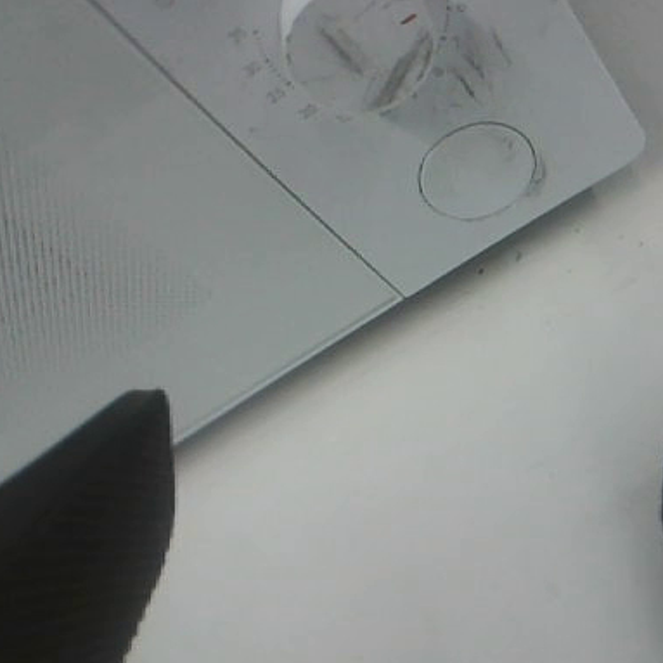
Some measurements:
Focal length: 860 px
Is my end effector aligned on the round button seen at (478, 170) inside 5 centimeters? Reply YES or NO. YES.
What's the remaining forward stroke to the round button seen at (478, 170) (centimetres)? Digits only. 14.4
